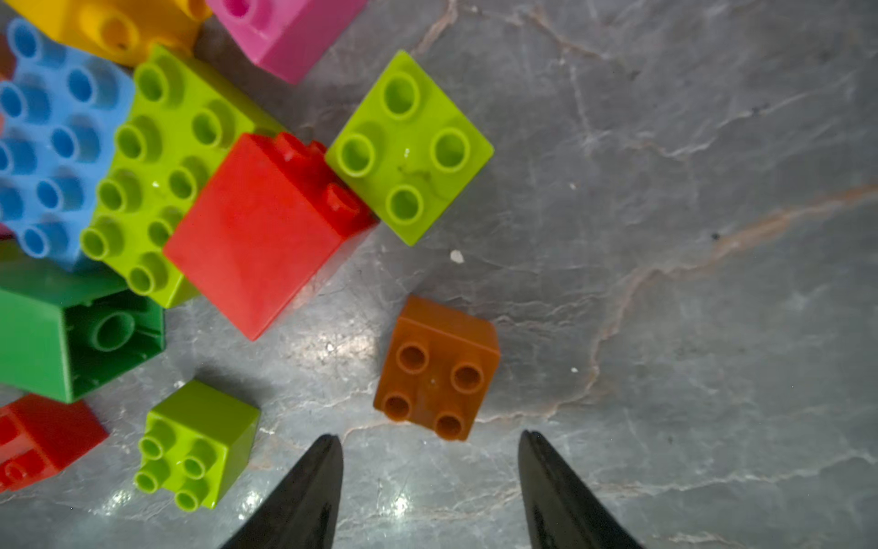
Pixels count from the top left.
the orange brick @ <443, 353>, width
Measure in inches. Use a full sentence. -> From the image, the width of the orange brick @ <443, 353> is estimated at 1.2 in.
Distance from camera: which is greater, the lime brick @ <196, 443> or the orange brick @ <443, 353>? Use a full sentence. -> Ranking the lime brick @ <196, 443> and the orange brick @ <443, 353> by depth, the farther comes out as the lime brick.
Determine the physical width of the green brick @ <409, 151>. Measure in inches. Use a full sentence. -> The green brick @ <409, 151> is approximately 1.2 in in width.
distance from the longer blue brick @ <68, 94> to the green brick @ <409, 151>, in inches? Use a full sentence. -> The Euclidean distance from the longer blue brick @ <68, 94> to the green brick @ <409, 151> measures 3.7 in.
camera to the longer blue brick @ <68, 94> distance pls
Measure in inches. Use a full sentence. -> The distance between the lens and the longer blue brick @ <68, 94> is 3.2 in.
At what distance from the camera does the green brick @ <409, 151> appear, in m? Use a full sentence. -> Relative to the camera, the green brick @ <409, 151> sits at a depth of 0.075 m.
